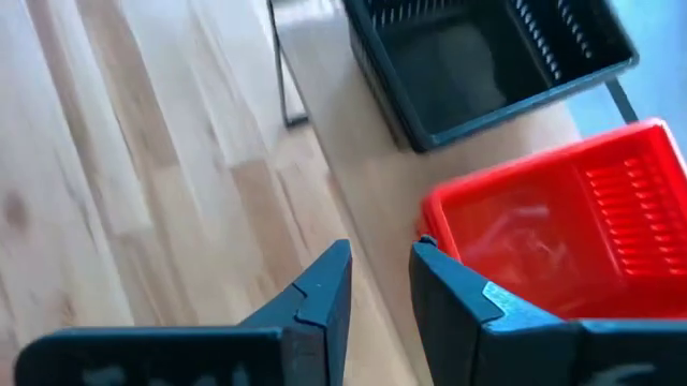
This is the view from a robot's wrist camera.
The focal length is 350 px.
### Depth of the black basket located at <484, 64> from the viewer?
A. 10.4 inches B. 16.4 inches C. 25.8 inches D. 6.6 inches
A

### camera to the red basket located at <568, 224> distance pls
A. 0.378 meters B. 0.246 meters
B

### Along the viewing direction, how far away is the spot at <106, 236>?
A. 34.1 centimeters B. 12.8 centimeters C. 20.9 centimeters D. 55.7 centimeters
A

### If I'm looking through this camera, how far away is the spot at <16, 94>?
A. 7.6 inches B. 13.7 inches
B

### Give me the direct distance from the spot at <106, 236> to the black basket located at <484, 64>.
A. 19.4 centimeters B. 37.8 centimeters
B

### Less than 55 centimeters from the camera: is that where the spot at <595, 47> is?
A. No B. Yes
B

